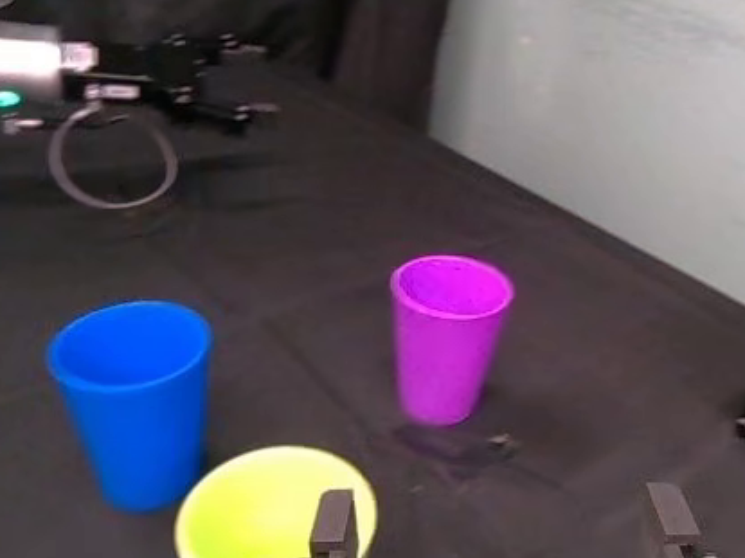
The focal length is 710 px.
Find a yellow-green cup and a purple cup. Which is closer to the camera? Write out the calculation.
Yellow-green cup: at (245, 517), depth ≈ 26.2 cm
Purple cup: at (450, 297), depth ≈ 41.9 cm
Comparison: 26.2 < 41.9
Closer to the camera: yellow-green cup
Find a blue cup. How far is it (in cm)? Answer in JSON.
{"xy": [130, 360], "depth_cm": 34.1}
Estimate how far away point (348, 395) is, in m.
0.419
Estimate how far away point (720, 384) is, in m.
0.472
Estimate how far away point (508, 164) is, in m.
1.130
